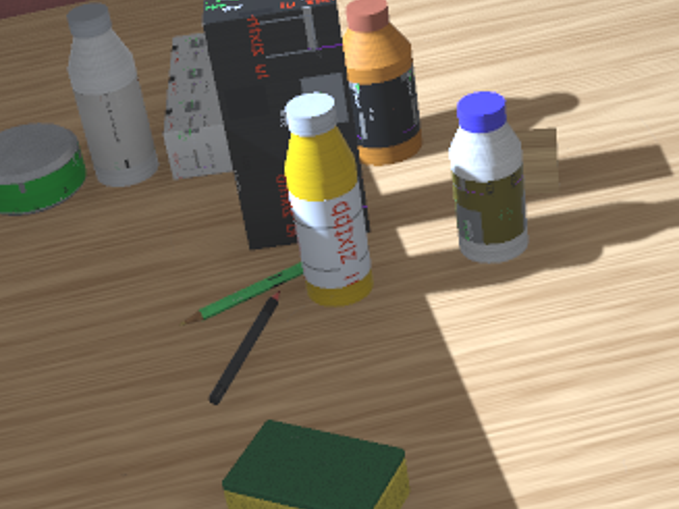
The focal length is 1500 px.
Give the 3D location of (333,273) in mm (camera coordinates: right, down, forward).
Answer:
(-4, 12, 956)

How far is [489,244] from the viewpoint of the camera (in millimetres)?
979

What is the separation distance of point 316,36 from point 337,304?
0.171 metres

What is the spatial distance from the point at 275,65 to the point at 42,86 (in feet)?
1.305

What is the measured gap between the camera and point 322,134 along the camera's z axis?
2.989ft

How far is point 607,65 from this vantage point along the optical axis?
46.72 inches

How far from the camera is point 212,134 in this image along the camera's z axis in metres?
1.112

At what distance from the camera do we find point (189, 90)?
1.161 m

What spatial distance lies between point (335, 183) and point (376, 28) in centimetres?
18.5

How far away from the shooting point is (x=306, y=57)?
0.959 metres

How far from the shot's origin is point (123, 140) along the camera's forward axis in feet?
3.656

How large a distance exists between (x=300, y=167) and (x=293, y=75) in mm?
77

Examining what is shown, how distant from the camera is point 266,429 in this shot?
829mm

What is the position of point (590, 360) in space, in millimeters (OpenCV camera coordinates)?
(150, 63, 892)

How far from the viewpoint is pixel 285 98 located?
975 millimetres

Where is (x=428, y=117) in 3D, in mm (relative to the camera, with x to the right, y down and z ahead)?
(69, -105, 1158)
